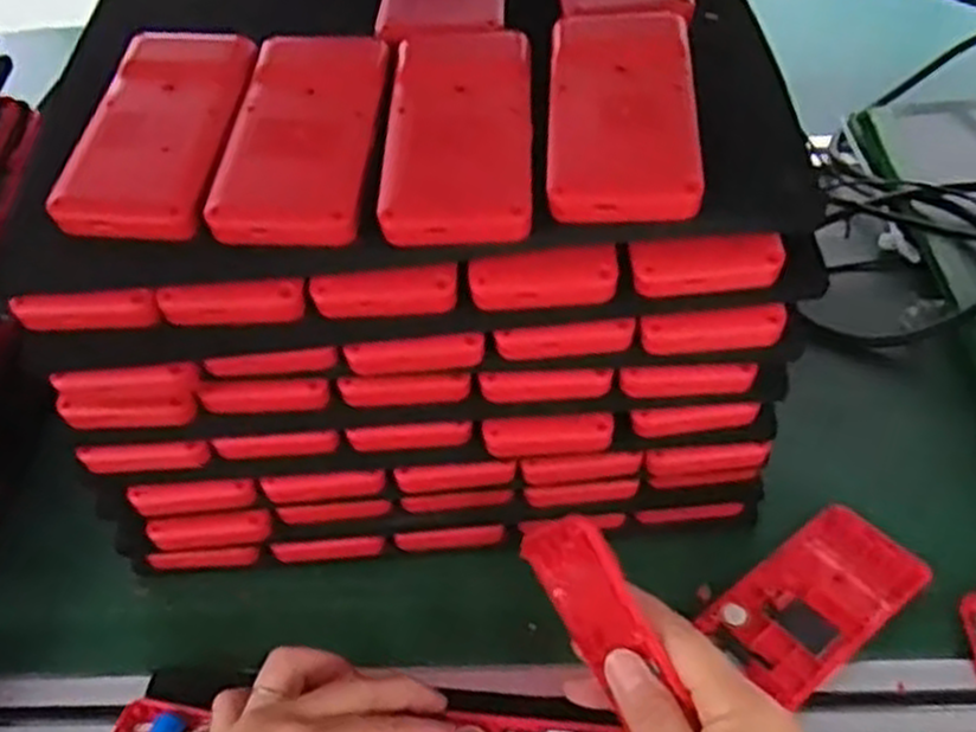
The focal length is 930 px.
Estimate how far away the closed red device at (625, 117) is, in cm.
40.6
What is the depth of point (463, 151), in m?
0.396
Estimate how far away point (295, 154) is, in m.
0.401
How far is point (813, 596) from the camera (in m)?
0.469
